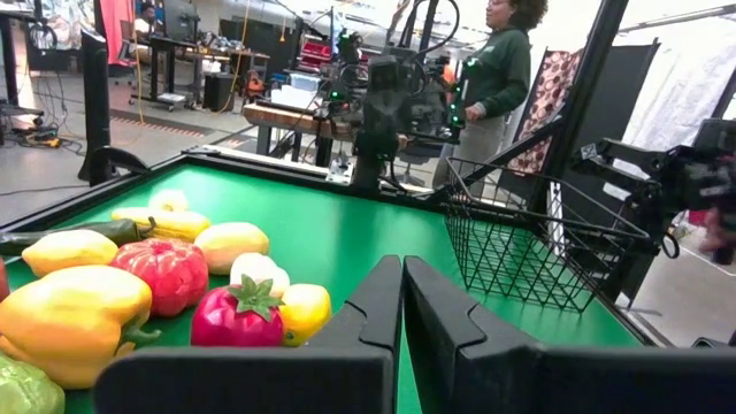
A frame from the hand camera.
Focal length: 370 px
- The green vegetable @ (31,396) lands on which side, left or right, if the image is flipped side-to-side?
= right
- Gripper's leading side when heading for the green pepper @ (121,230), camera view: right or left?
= left
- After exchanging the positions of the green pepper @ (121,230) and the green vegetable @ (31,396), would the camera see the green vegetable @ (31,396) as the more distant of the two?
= yes
